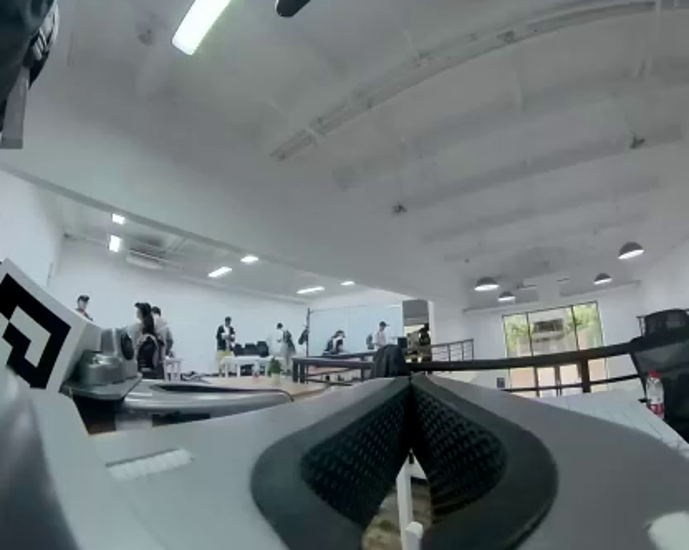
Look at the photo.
which is nearer, point column 600, row 204 or point column 449, row 139
a: point column 449, row 139 b: point column 600, row 204
a
If I'm looking through this camera, how far away is point column 502, row 136?
a: 4 ft b: 8 ft c: 1 ft d: 2 ft
b
How much is the distance from point column 477, row 303 to point column 449, row 139?
a: 5 ft b: 16 ft c: 11 ft d: 8 ft
b
What distance separates point column 269, row 255 from the camera?
a: 21 ft b: 10 ft c: 5 ft d: 44 ft
b
Along the viewing direction, how far away is point column 426, row 202?
a: 25 ft b: 3 ft c: 13 ft d: 7 ft
c
If I'm looking through this camera, how far away is point column 209, row 121?
a: 4 ft b: 8 ft
b
